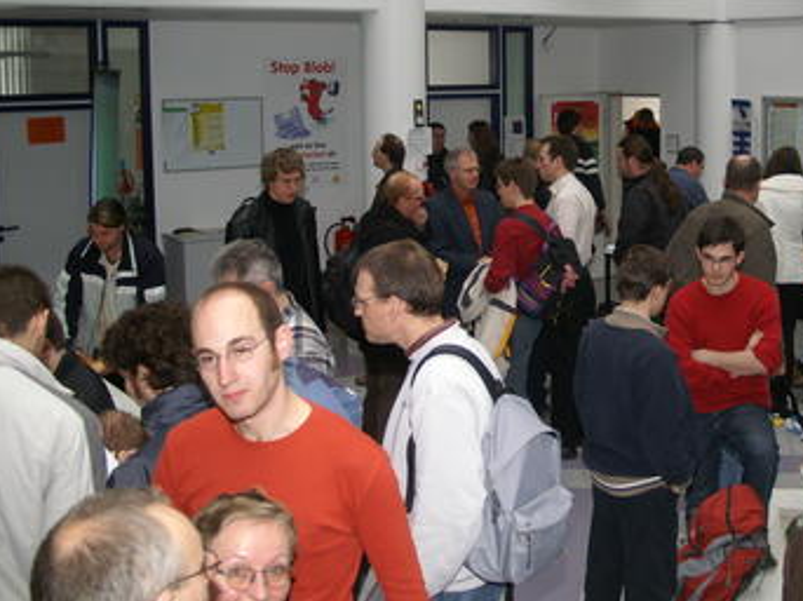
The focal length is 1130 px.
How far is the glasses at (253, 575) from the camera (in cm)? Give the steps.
Edges: (210, 575), (291, 578)
True size ≈ 13.4 cm
Apparent size = √((291 - 210)² + (578 - 575)²) = 81 px
Distance from the camera = focal length × true size / apparent size = 1130 × 13.4 / 81 = 186.9 cm
